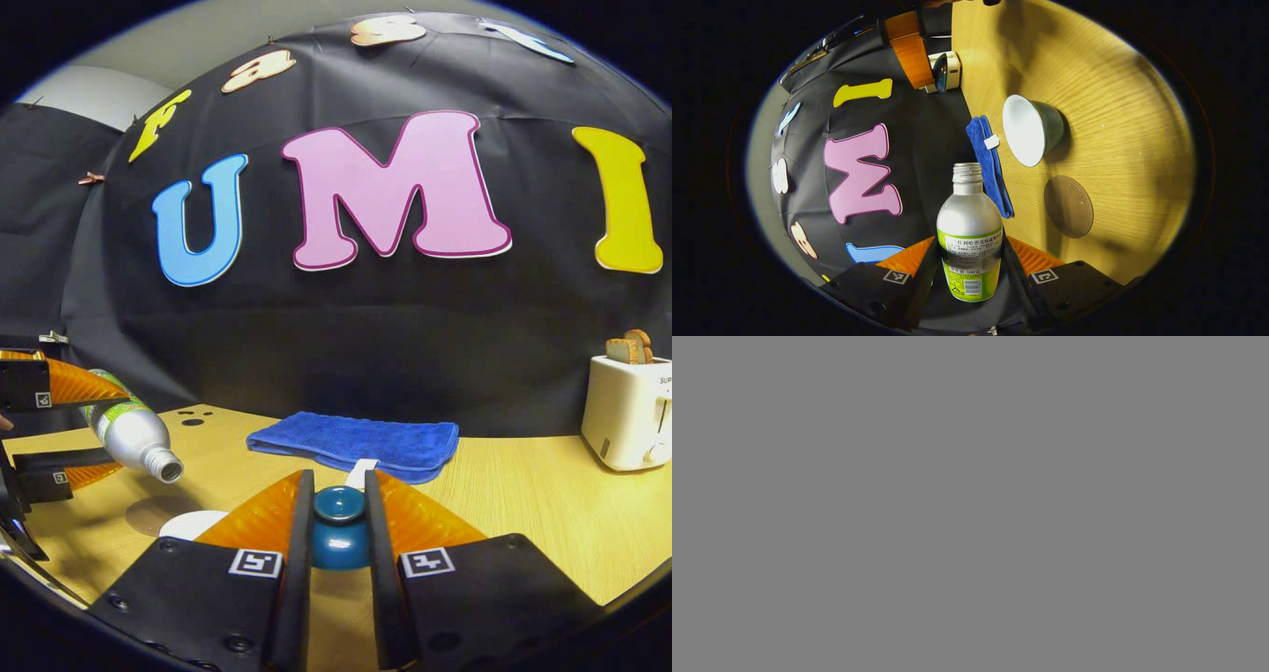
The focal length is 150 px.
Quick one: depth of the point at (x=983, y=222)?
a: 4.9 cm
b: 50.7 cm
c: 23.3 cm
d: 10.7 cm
d
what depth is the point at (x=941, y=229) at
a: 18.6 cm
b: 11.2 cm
b
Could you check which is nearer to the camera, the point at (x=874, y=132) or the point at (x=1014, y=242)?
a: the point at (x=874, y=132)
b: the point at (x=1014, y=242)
b
